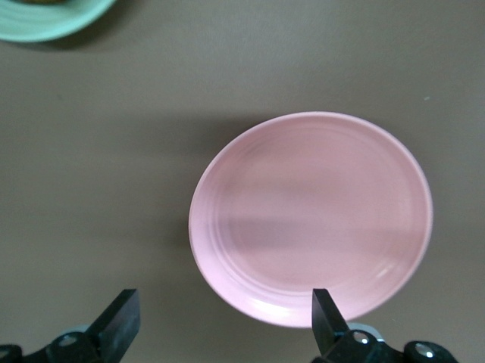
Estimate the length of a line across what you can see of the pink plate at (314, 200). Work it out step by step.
Physical size ≈ 19.4 cm
Opposite edges: (191, 241), (430, 195)
Size in pixels = sqrt((430 - 191)^2 + (241 - 195)^2) = 243 px
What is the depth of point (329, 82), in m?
0.226
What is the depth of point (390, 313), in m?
0.297
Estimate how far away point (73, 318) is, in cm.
31.1
